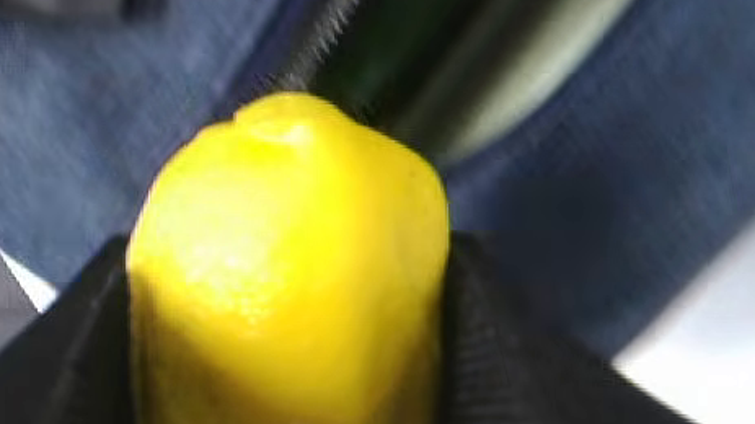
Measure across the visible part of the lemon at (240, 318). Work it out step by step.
True size ≈ 4.1 cm
Edges: (132, 318), (437, 318)
Apparent size = 437 - 132 = 305 px
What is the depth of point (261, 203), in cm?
10.0
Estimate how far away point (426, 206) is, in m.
0.112
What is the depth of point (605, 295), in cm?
15.6
